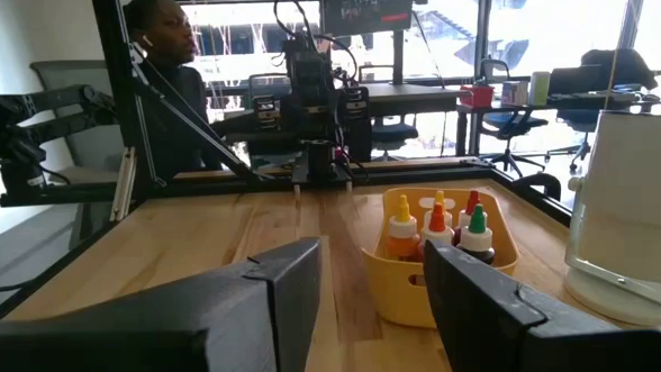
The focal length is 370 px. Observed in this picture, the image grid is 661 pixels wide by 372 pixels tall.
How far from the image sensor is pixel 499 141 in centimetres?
283.6

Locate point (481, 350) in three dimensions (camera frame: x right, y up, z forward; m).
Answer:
(0.030, -0.033, 0.071)

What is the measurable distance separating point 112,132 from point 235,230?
0.441 meters

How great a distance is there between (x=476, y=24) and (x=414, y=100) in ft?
8.432

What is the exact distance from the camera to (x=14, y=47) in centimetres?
187.5

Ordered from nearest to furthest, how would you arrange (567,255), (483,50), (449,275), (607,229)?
1. (449,275)
2. (607,229)
3. (567,255)
4. (483,50)

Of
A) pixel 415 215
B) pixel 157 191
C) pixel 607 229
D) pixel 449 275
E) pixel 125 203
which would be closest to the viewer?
pixel 449 275

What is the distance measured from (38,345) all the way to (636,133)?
405 millimetres

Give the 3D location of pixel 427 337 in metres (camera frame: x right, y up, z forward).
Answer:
(0.093, -0.144, 0.340)

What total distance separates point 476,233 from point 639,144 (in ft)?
0.522

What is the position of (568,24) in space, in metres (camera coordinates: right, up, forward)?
(2.101, 1.430, 3.156)

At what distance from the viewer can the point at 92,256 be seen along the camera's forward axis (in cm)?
52.4

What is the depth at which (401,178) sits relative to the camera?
30.88 inches

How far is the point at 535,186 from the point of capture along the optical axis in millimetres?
664

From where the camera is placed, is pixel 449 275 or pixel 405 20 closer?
pixel 449 275

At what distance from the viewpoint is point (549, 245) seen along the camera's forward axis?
1.623ft

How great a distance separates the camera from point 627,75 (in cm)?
286.0

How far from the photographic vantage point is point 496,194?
2.249 feet

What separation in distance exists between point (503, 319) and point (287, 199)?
66.1cm

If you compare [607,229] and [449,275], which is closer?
[449,275]

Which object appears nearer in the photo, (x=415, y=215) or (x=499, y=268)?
(x=499, y=268)

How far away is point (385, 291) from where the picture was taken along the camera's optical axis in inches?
13.56

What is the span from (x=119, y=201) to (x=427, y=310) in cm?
56.8
